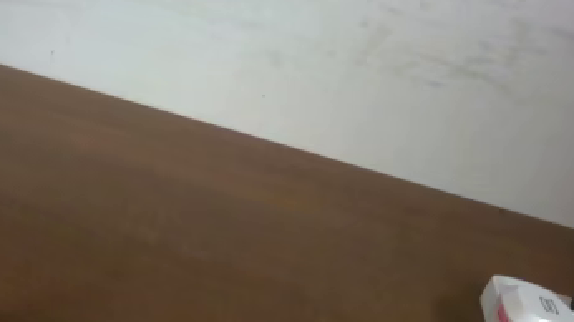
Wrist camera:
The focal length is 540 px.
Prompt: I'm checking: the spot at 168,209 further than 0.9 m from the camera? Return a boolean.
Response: false

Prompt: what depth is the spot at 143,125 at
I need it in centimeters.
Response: About 59.5 cm.

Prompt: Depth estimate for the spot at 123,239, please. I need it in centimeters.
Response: That's 40.0 cm.

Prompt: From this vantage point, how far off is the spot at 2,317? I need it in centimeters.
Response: I'd estimate 30.0 cm.

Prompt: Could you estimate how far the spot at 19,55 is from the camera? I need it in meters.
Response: The camera is 0.640 m from the spot at 19,55.

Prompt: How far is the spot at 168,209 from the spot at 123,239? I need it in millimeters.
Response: My estimate is 63 mm.

